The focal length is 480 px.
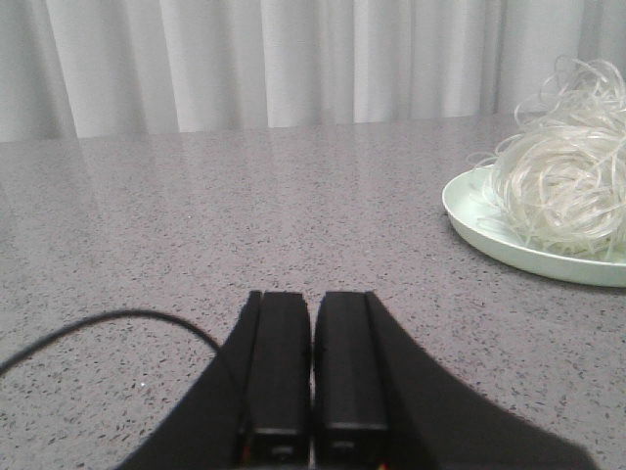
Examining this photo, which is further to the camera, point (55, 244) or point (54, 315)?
point (55, 244)

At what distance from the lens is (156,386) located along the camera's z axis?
0.731 ft

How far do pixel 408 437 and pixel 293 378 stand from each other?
0.074ft

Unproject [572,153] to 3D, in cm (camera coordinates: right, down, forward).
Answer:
(15.1, -3.5, 28.3)

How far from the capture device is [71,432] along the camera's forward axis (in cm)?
20.1

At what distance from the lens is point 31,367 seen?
0.241m

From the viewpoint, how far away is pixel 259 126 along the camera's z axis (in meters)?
0.716

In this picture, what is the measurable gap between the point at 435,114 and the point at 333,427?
67.7 centimetres

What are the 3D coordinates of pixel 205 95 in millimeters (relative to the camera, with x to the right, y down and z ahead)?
(-155, -169, 692)

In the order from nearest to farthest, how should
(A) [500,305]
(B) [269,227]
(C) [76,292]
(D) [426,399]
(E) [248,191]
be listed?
(D) [426,399] → (A) [500,305] → (C) [76,292] → (B) [269,227] → (E) [248,191]

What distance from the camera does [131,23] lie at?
656mm

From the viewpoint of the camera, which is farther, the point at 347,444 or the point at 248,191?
the point at 248,191

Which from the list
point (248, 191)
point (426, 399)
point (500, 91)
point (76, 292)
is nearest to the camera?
point (426, 399)

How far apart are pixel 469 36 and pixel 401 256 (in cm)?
44.7

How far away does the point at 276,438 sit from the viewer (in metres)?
0.072

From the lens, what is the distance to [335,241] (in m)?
0.348

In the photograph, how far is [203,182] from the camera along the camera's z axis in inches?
19.20

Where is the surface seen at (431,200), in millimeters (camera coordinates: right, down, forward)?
(100, -11, 407)

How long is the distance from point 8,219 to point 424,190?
0.369 meters

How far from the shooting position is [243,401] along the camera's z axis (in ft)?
0.246

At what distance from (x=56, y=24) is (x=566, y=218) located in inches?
25.57

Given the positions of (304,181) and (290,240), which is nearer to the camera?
(290,240)
